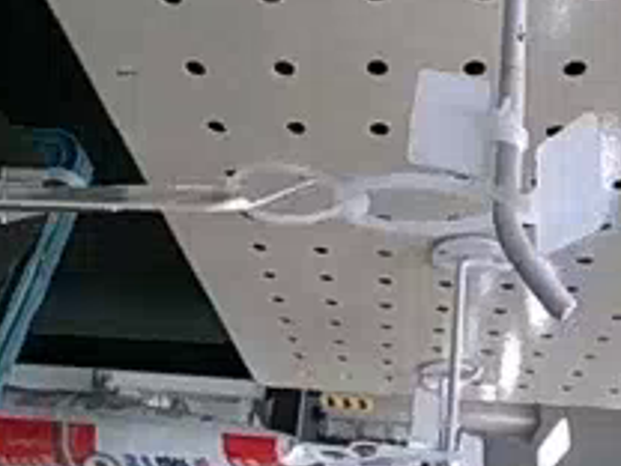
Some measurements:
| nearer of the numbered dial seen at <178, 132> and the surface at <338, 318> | can't see any numbered dial |
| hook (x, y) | <515, 52> |
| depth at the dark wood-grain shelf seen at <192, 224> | no dark wood-grain shelf in this image |
